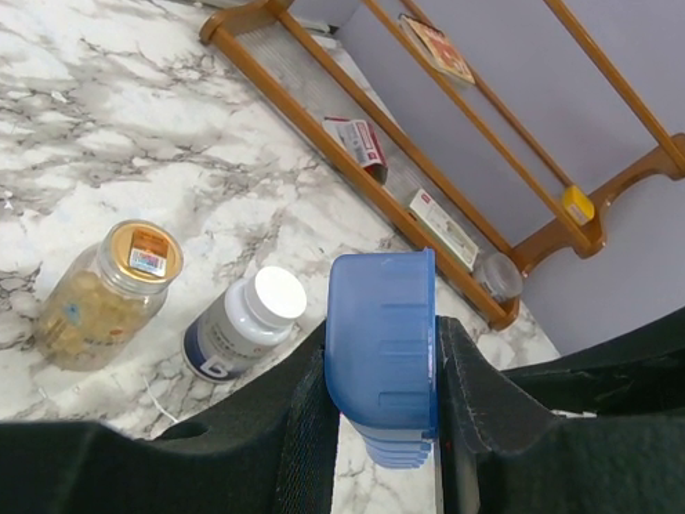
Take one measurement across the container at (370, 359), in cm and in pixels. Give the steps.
Real size ≈ 2.3 cm
Edge pixels: (325, 360), (434, 358)
Size in pixels = √((434 - 325)² + (360 - 358)²) = 109 px
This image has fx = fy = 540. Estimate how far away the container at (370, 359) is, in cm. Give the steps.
Distance from the camera = focal length × real size / size in pixels = 540 × 2.3 / 109 = 11.4 cm
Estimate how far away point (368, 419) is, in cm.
10.7
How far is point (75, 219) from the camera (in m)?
0.366
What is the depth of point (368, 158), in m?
0.633
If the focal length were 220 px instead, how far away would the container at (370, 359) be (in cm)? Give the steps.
Distance from the camera = focal length × real size / size in pixels = 220 × 2.3 / 109 = 4.6 cm
